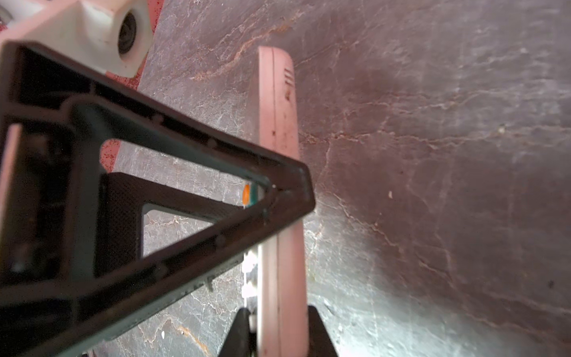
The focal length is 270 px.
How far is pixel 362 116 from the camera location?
6.62 inches

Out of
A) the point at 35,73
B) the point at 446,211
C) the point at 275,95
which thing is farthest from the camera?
the point at 446,211

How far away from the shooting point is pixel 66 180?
0.060 m

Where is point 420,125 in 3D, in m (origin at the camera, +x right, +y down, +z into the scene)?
(0.070, -0.026, 0.145)

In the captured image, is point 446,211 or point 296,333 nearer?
point 296,333

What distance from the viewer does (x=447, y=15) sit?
0.145 meters

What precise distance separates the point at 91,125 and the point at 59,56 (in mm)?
16

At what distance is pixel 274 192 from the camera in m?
0.083

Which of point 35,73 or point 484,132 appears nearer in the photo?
point 35,73

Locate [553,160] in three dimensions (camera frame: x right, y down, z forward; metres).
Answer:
(0.104, -0.007, 0.110)

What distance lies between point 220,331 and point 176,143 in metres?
0.193

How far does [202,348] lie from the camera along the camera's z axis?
231 millimetres

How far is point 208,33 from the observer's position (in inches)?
12.90

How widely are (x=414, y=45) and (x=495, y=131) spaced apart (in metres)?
0.063

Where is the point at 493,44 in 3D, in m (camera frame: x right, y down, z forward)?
(0.097, -0.059, 0.129)

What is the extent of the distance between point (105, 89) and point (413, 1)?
170 millimetres

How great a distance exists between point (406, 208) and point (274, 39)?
0.178 meters

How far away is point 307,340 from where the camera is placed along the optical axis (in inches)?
2.85

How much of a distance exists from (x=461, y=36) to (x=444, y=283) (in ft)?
0.372

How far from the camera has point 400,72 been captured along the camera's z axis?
157 mm

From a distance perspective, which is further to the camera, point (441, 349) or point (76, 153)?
point (441, 349)

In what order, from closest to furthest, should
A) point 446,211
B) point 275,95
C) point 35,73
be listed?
point 35,73 → point 275,95 → point 446,211

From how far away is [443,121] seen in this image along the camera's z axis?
5.43 inches
